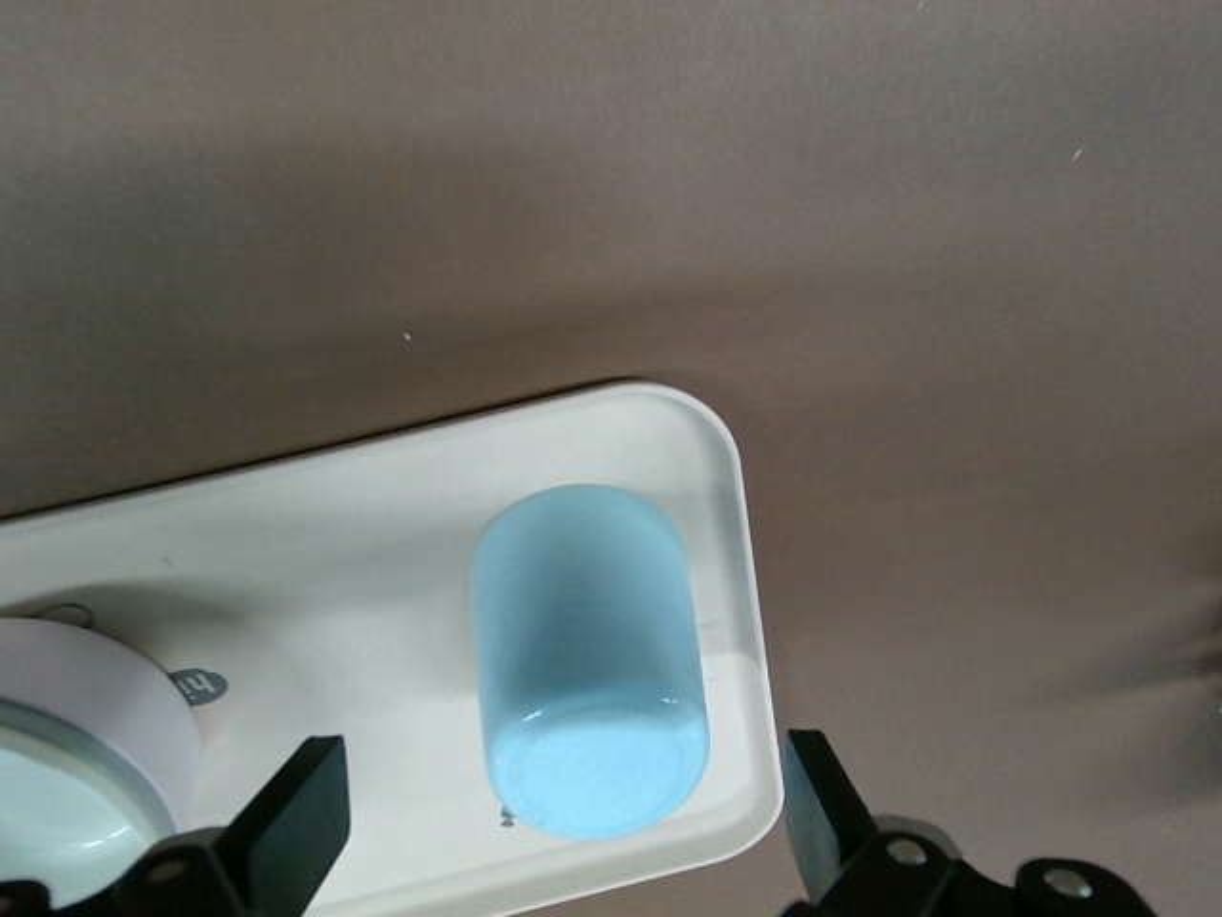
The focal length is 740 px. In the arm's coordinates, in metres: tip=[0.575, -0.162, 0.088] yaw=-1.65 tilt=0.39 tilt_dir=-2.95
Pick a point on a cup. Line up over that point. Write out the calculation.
Cup: at (583, 660)
Where the gripper would land: (569, 735)
Error right in the picture ~ 0.004 m
Error up in the picture ~ 0.008 m
Picture right, in the arm's axes = (cos(yaw), sin(yaw)) = (cos(-1.65), sin(-1.65)) = (-0.079, -0.997)
Picture up, in the arm's axes = (-sin(yaw), cos(yaw)) = (0.997, -0.079)
Move = error right * picture right + error up * picture up = 0.004 * (-0.079, -0.997) + 0.008 * (0.997, -0.079) = (0.008, -0.005) m
New position = tip + move = (0.575, -0.162) + (0.008, -0.005) = (0.583, -0.167) m
Length of the move = sqrt(0.008**2 + (-0.005)**2) = 0.009 m
Lined up before the move (within 0.02 m)? 0.009 < 0.02, so yes
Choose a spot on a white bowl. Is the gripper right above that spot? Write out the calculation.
White bowl: at (58, 767)
Where the gripper would land: (569, 735)
Error right in the picture ~ -0.133 m
Error up in the picture ~ -0.025 m
Picture right, in the arm's axes = (cos(yaw), sin(yaw)) = (cos(-1.65), sin(-1.65)) = (-0.079, -0.997)
Picture up, in the arm's axes = (-sin(yaw), cos(yaw)) = (0.997, -0.079)
Move = error right * picture right + error up * picture up = -0.133 * (-0.079, -0.997) + (-0.025) * (0.997, -0.079) = (-0.014, 0.135) m
New position = tip + move = (0.575, -0.162) + (-0.014, 0.135) = (0.561, -0.027) m
Length of the move = sqrt((-0.014)**2 + 0.135**2) = 0.136 m
Lined up (within 0.02 m)? 0.136 >= 0.02, so no
